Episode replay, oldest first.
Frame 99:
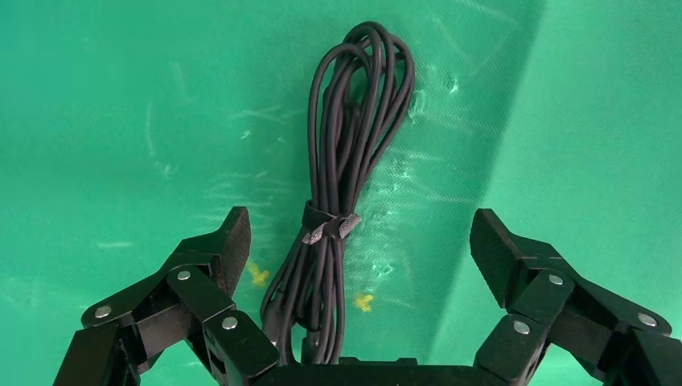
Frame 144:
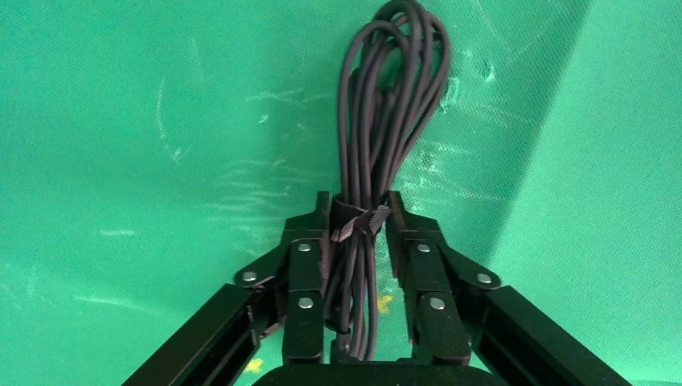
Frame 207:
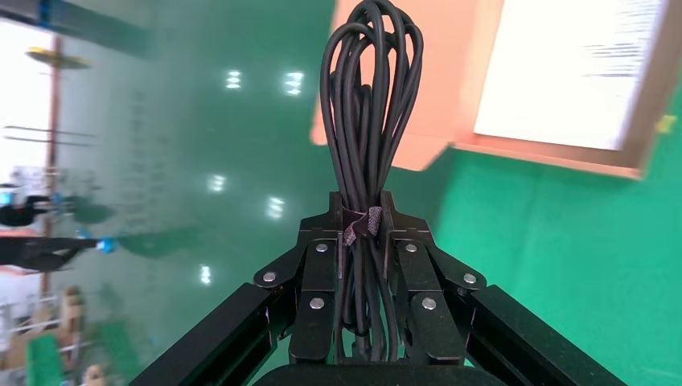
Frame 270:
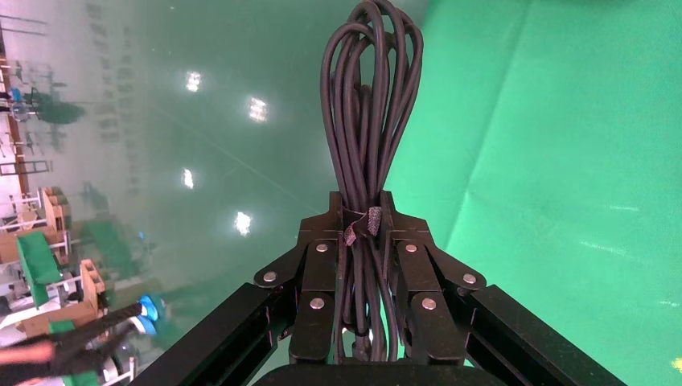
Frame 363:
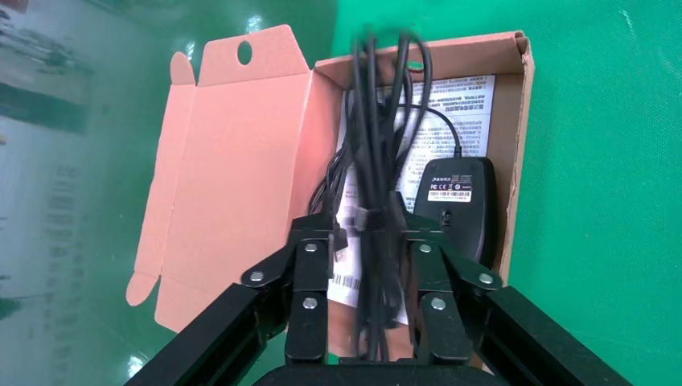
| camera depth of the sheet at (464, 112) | 26.3 centimeters |
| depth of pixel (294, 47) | 29.7 centimeters |
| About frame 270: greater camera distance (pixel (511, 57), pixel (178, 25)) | pixel (178, 25) |
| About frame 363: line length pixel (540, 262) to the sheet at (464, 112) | 11.8 centimeters |
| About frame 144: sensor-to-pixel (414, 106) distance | 14.8 centimeters |
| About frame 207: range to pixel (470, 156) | 43.4 centimeters |
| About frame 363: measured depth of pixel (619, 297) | 20.2 centimeters |
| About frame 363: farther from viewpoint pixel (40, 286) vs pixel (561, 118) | pixel (40, 286) |
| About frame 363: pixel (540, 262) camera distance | 22.7 centimeters |
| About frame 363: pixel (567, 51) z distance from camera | 23.0 centimeters |
